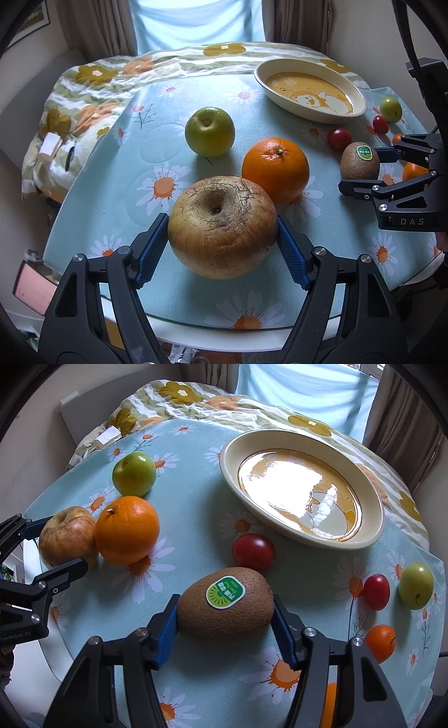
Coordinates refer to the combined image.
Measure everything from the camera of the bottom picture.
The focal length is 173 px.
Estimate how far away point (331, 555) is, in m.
0.144
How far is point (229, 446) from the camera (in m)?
0.165
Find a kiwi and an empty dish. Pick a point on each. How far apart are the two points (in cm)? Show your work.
Kiwi: pixel (226, 605), depth ~ 9.1 cm
Empty dish: pixel (301, 488), depth ~ 17.5 cm
Offset across the image ~ 13.7 cm
Depth offset = 17.5 - 9.1 = 8.4 cm
Straight-line distance = sqrt(offset across the image**2 + depth offset**2) = sqrt(13.7**2 + 8.4**2) = 16.1 cm
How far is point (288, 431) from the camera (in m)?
0.192
